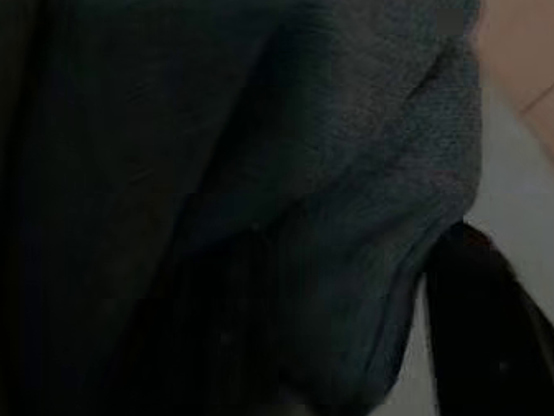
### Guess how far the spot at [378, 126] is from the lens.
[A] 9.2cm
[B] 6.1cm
A

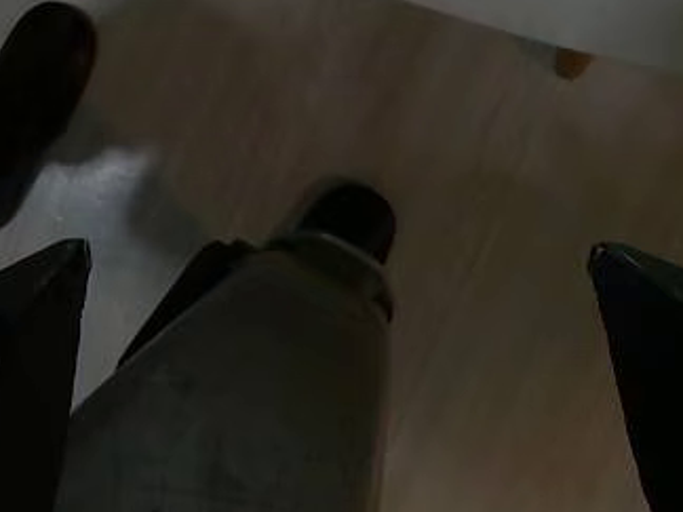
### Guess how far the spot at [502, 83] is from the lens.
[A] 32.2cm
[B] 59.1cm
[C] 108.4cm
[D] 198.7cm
B

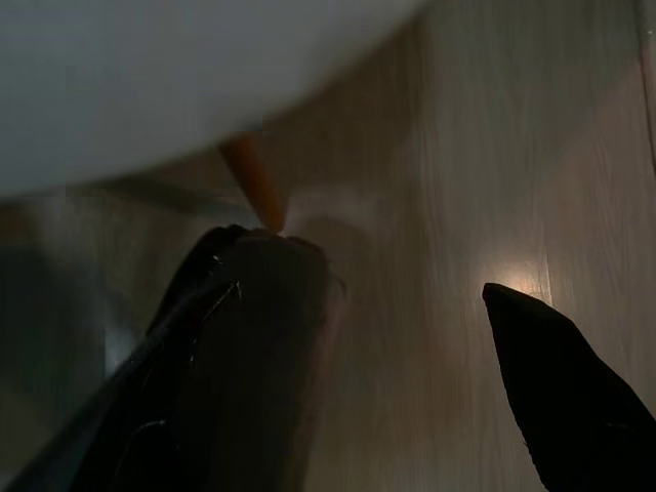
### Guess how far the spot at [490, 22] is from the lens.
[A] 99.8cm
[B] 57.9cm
B

